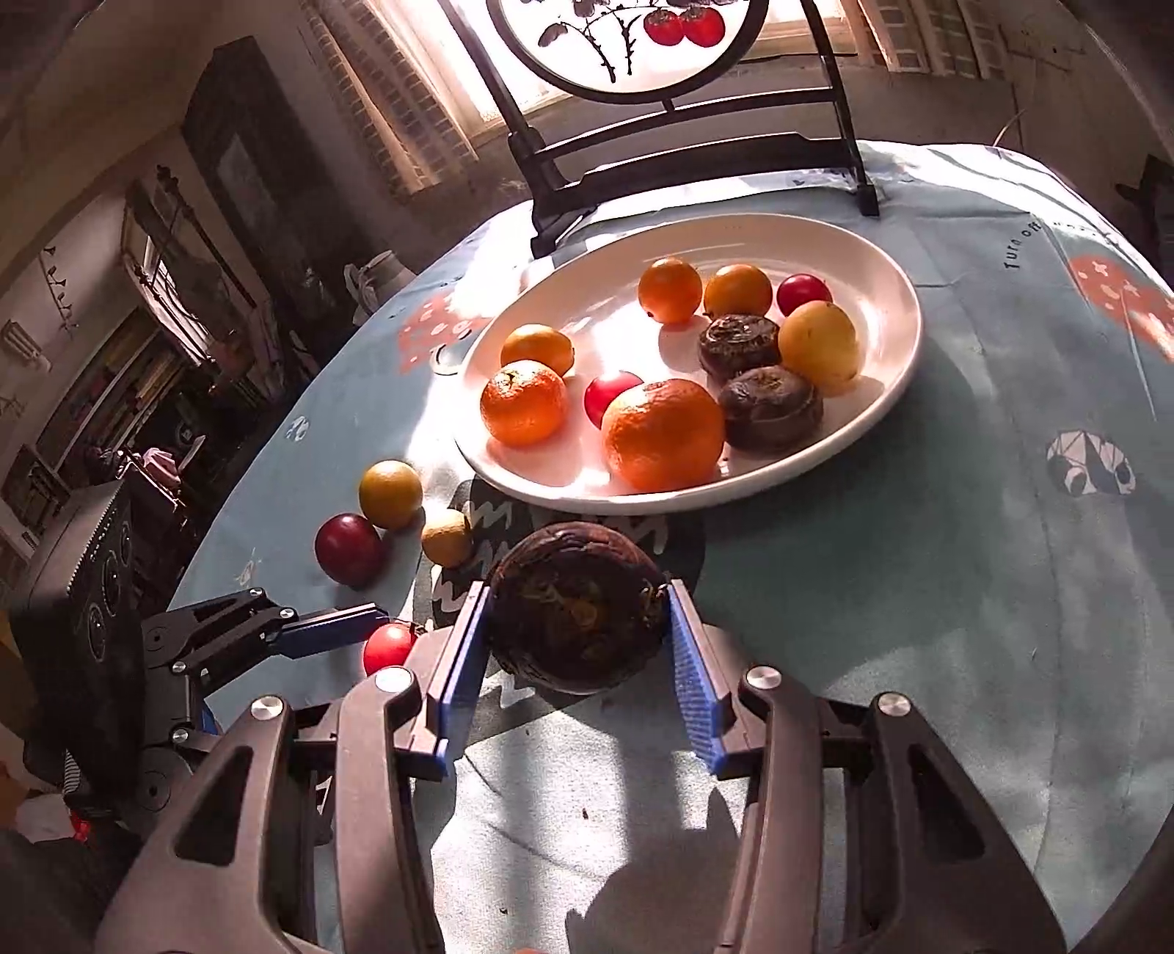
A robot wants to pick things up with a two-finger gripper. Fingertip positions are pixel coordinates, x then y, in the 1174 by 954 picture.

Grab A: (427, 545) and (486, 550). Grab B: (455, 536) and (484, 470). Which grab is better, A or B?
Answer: A

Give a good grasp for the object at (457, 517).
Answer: [[415, 539], [503, 560]]

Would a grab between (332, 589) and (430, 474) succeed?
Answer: Yes

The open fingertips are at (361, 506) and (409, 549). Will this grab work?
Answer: Yes

